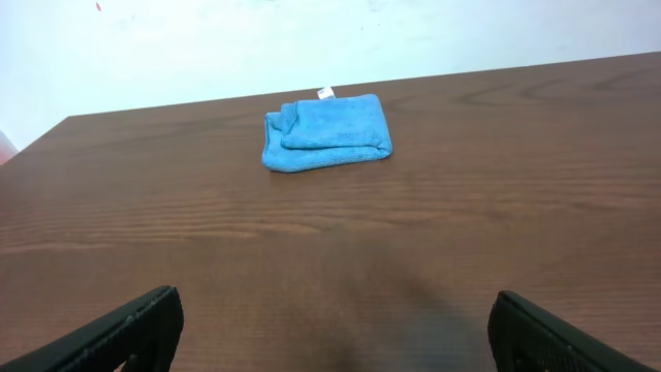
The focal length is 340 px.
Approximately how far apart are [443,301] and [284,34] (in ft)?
1.645

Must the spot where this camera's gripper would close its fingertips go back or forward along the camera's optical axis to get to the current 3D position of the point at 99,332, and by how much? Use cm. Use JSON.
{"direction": "back", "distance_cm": 3.0}

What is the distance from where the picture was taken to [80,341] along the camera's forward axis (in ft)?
0.203

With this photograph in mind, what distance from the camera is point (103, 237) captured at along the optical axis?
363mm

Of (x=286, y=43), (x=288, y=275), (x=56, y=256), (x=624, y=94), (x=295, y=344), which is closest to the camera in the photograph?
(x=295, y=344)

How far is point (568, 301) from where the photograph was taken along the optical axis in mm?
242

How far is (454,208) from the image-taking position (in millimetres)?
330

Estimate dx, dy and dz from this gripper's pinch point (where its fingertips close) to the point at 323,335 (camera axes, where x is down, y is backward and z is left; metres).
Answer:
(0.076, -0.152, 0.006)

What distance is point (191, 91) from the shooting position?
63.8 cm

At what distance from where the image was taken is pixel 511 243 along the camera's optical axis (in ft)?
0.949

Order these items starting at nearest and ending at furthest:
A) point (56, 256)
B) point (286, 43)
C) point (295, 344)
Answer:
point (295, 344)
point (56, 256)
point (286, 43)

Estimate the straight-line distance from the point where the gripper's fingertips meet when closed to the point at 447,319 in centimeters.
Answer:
18.2

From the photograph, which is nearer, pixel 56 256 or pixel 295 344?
pixel 295 344

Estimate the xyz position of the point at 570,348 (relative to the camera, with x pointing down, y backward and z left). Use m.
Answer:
(0.031, -0.064, -0.046)

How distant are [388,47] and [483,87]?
6.82 inches

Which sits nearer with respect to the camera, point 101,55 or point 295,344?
point 295,344

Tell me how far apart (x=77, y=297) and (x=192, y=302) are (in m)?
0.115

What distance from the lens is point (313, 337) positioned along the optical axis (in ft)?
0.809

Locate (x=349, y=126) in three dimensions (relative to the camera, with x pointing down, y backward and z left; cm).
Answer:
(-7.5, -42.6, -2.1)

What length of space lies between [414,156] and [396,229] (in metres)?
0.123

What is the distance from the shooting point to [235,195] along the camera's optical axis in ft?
1.276

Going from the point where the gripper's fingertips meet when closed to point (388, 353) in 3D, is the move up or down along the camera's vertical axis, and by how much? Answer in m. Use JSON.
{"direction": "down", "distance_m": 0.082}

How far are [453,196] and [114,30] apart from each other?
2.057 feet

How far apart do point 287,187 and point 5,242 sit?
0.324 m

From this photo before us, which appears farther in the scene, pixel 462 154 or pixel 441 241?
pixel 462 154

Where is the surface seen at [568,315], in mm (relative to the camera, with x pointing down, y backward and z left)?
(91, -234, -166)

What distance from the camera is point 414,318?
24.7 centimetres
